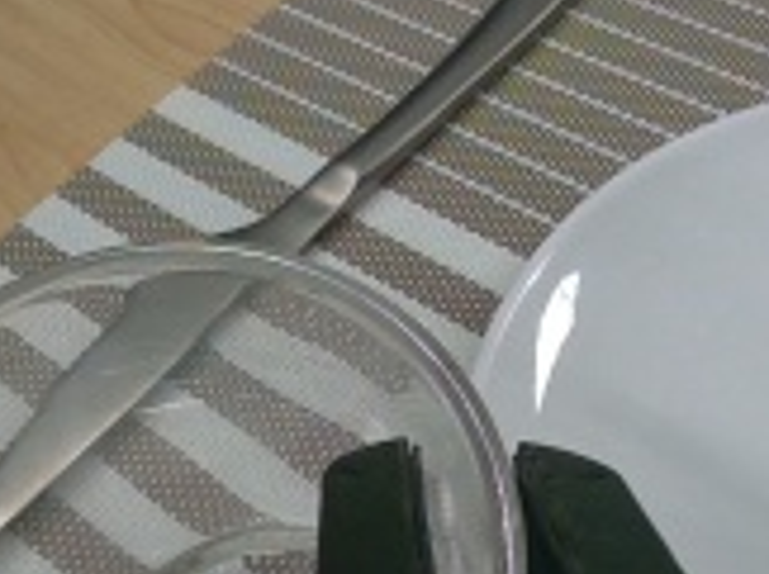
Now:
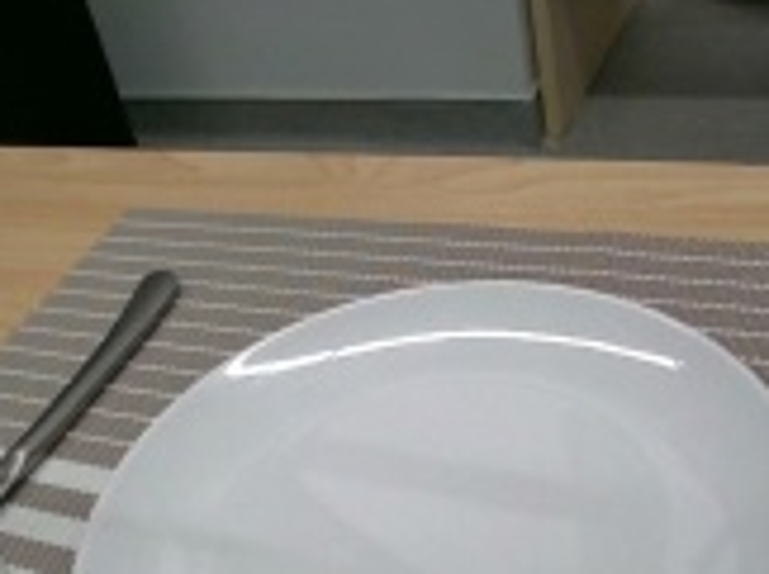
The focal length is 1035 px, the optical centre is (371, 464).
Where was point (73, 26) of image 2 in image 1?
out of view
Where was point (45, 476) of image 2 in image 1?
[377, 221]
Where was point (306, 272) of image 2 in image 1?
out of view
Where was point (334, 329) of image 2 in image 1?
out of view
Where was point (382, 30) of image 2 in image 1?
out of view
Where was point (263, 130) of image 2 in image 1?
out of view
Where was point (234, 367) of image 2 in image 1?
[731, 136]
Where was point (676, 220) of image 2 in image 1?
out of view
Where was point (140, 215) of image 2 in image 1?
out of view
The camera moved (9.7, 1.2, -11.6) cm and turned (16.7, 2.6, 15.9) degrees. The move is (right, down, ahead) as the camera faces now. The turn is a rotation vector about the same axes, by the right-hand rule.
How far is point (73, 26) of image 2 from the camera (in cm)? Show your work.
Match in image 1: out of view, so can't triangulate
Depth by eye ≈ 143.2 cm
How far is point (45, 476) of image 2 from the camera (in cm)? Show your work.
Match in image 1: (377, 221)
Lens distortion: small
Corrected for the turn = (377, 221) rotated by (-16.7, -2.6, -15.9) degrees = (307, 537)
Disparity in x = 307 − 45 = 262 px
Pixels from centre = 307 − 371 = -64 px
Depth = (focal length × move right − pixels from centre × move ahead) / disparity = (1035 × 9.7 − (-64) × (-11.6)) / 262 = (10039.5 − 742.4) / 262 = 9297.1 / 262 = 35.5 cm
